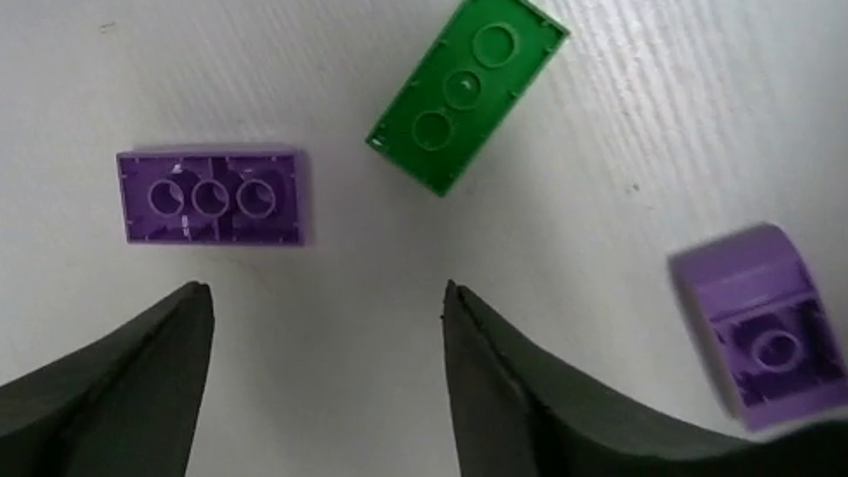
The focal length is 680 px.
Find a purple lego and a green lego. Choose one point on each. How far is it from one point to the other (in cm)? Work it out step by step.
Purple lego: at (750, 287), depth ≈ 20.1 cm
Green lego: at (496, 40), depth ≈ 20.6 cm
Offset in the image plane ≈ 10.6 cm
Depth offset = 20.6 − 20.1 = 0.5 cm
Total distance = √(offset in the image plane² + depth offset²) = √(10.6² + 0.5²) = 10.6 cm
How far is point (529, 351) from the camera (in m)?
0.10
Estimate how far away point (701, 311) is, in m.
0.21
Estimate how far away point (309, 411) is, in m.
0.26
